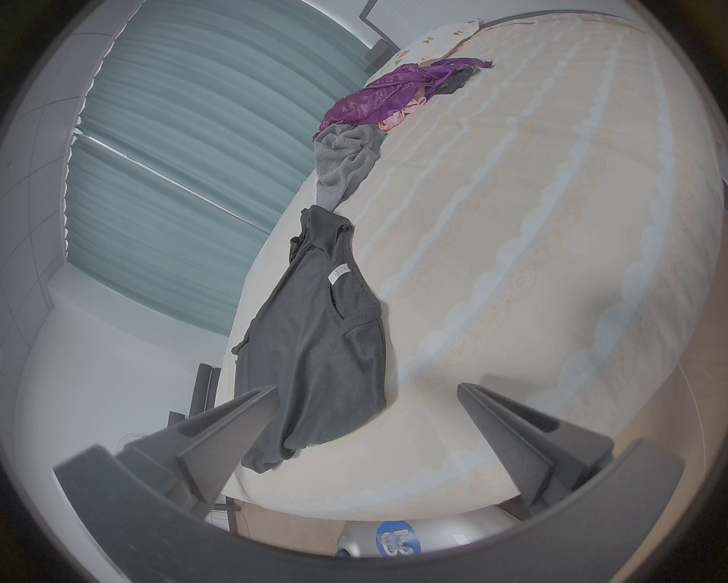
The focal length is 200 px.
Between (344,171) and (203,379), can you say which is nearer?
(344,171)

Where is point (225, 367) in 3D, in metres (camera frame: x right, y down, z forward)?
(-0.657, 0.361, 0.776)

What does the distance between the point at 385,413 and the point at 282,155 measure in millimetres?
1686

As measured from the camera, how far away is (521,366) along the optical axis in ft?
0.284

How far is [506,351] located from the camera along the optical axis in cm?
9.6

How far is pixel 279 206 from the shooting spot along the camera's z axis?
1.483 meters

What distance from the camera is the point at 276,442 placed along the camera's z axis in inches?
7.52

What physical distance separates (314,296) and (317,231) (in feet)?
0.404

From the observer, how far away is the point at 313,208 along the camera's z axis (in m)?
0.341

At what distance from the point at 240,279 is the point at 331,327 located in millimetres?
2012

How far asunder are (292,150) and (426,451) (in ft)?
5.634

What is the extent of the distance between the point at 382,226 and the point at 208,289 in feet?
7.515

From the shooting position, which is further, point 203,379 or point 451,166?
point 203,379

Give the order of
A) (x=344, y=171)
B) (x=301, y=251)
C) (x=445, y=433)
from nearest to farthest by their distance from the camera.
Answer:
1. (x=445, y=433)
2. (x=344, y=171)
3. (x=301, y=251)

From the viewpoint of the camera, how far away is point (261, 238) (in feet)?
5.299

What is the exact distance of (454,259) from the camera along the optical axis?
0.148 m

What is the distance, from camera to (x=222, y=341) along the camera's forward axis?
2.205 metres

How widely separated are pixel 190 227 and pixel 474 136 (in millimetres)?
2057

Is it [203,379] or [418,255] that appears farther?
[203,379]

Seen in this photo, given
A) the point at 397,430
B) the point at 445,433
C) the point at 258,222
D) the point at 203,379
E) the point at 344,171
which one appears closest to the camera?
the point at 445,433

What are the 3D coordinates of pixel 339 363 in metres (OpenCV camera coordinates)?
(-0.024, 0.072, 0.189)

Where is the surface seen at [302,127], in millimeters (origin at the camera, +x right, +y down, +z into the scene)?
(-450, -1197, 1137)

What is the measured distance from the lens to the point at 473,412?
0.237ft
